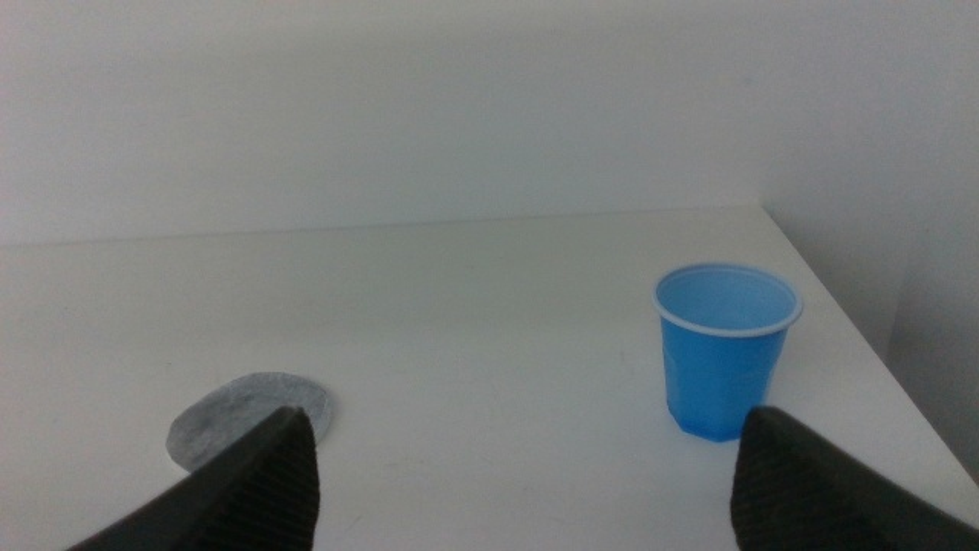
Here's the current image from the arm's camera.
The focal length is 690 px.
* **gripper opening for the cup seen at x=728, y=306:** 6 cm
* **the cup seen at x=728, y=306 length estimate:** 9 cm
* **distance camera to the cup seen at x=728, y=306:** 37 cm
